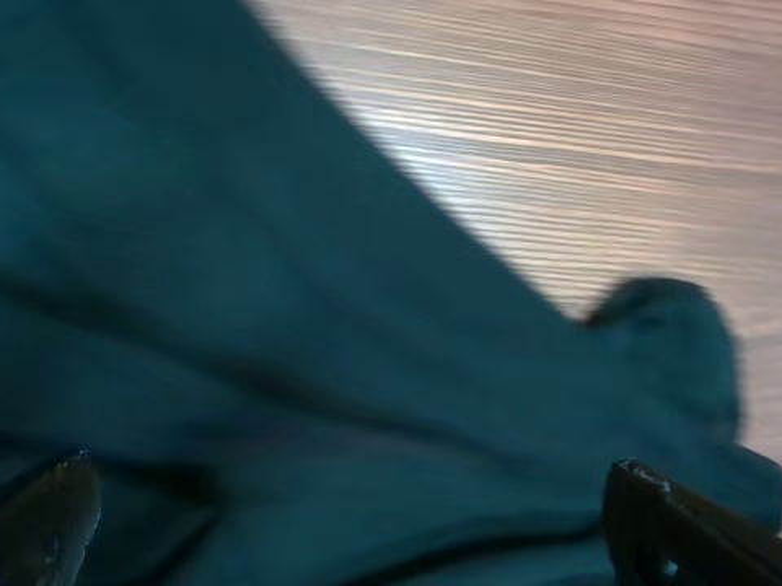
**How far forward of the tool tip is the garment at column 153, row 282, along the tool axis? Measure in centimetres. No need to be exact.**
16 centimetres

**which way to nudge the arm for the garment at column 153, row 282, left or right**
Left

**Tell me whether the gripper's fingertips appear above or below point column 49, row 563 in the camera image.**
Above

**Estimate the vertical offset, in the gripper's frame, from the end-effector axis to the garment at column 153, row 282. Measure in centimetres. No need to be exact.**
3 centimetres down

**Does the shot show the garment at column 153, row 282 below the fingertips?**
No

